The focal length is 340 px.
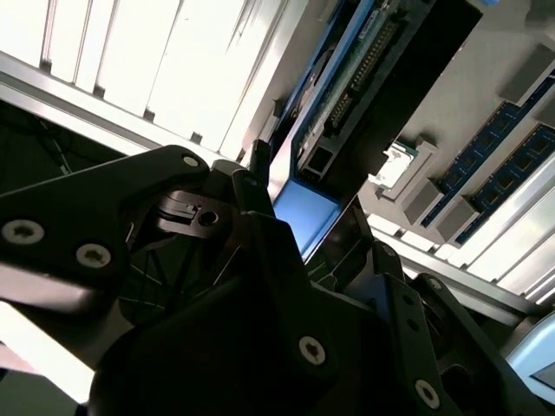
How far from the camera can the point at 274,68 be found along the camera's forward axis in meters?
0.248

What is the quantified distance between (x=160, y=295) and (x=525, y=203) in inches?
57.37

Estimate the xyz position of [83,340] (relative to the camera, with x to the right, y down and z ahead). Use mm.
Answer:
(-34, 24, 61)

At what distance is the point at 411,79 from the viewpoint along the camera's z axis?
102 millimetres

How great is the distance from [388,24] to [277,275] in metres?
0.078

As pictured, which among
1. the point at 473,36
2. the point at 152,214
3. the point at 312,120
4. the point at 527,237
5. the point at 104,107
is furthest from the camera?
the point at 527,237

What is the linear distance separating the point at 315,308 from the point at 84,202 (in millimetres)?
55

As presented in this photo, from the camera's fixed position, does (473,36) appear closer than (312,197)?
No

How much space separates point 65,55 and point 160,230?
0.222 meters

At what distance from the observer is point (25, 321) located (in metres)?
0.059

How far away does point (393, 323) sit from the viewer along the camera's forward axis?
0.084 meters

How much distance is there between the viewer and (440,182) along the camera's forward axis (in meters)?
0.275

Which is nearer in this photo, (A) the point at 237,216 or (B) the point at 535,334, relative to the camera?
(A) the point at 237,216

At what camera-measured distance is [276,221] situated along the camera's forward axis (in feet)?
0.317

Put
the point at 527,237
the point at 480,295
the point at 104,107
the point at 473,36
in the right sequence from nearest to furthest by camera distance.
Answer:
the point at 473,36
the point at 104,107
the point at 527,237
the point at 480,295

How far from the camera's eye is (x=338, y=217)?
0.405 feet

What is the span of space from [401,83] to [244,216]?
62 mm

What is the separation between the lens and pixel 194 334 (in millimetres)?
65

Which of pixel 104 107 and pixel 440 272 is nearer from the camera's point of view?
pixel 104 107

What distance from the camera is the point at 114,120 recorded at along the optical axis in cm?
27.1

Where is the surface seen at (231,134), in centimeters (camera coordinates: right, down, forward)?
(-3.6, -5.7, 27.5)

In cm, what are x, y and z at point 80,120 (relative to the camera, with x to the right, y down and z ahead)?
(-15.6, -6.9, 27.0)

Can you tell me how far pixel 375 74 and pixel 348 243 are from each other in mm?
61
